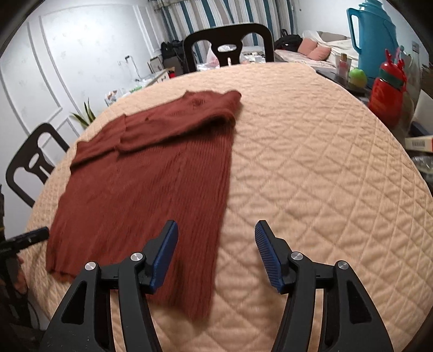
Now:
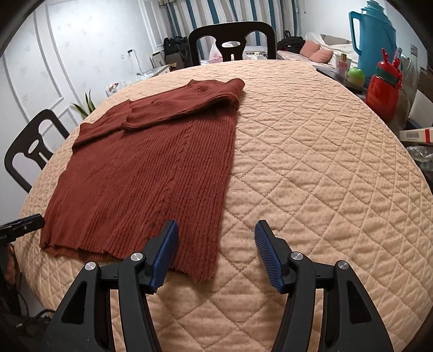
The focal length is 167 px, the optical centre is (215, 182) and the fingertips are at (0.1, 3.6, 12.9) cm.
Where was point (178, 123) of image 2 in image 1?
[172, 144]
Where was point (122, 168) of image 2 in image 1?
[119, 196]
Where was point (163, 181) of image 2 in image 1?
[158, 214]
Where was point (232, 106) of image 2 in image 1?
[227, 123]
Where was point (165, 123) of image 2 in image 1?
[159, 145]
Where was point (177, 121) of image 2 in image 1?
[172, 143]
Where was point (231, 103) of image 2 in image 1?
[226, 121]
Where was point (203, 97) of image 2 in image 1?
[197, 114]
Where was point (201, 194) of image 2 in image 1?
[195, 233]
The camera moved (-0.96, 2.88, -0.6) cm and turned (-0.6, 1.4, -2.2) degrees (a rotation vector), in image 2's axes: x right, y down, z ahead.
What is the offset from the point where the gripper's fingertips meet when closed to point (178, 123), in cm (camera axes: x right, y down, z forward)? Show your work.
In image 1: (172, 144)
Lens distortion: too large to triangulate
Estimated depth ≈ 22.6 cm
Right of the camera ≈ -5.3 cm
Down from the camera ≈ -8.5 cm
From the fingertips = (right, down, depth) - fingertips = (-5.3, -8.5, 22.6) - (0.1, 3.6, 12.9) = (-5.4, -12.1, 9.7) cm
Between the fingers? no
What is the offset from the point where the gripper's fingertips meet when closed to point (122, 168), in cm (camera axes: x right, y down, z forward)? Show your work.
In image 1: (119, 196)
Lens distortion: too large to triangulate
Estimated depth ≈ 18.7 cm
Right of the camera ≈ -11.6 cm
Down from the camera ≈ -1.7 cm
From the fingertips = (right, down, depth) - fingertips = (-11.6, -1.7, 18.7) - (0.1, 3.6, 12.9) = (-11.7, -5.3, 5.8) cm
Between the fingers? no
